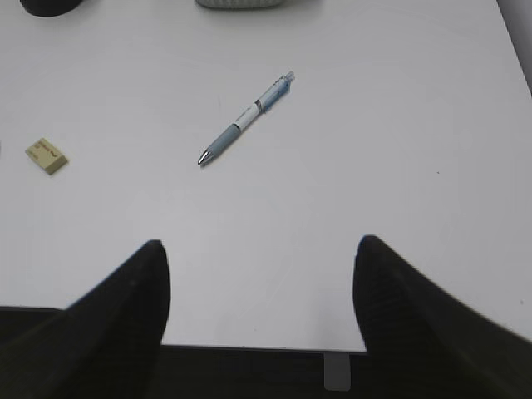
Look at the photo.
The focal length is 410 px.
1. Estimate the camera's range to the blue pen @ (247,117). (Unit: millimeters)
Around 398 millimeters.
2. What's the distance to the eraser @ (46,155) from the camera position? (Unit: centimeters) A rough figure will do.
Around 38 centimeters.
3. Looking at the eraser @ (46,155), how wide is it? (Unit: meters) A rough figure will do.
Around 0.02 meters.
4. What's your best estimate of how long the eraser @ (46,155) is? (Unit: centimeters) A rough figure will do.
Around 3 centimeters.
